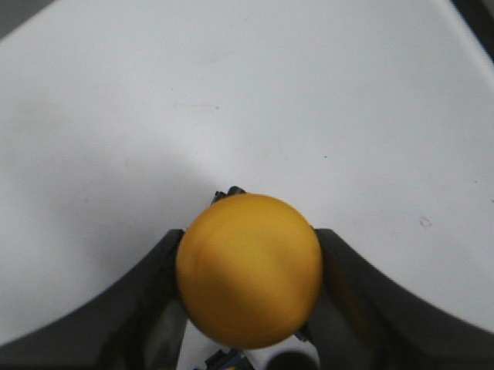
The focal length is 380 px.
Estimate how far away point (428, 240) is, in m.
0.241
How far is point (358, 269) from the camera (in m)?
0.093
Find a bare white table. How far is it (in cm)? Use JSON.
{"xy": [255, 101], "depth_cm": 21.2}
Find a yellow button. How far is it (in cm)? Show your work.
Position in the image: (248, 268)
Opposite edges: (219, 343), (277, 198)
Size in pixels = sqrt((277 - 219)**2 + (343 - 198)**2) = 156 px
Actual size ~ 4.0 cm
Distance = focal length * actual size / size in pixels = 380 * 4.0 / 156 = 9.7 cm
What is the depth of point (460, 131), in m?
0.251
